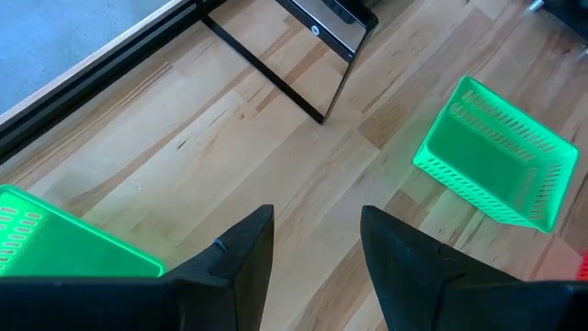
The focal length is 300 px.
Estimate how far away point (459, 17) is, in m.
0.43
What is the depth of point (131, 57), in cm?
33.2
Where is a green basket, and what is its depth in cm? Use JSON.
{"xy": [491, 153], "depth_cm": 37.2}
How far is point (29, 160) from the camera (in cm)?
30.0
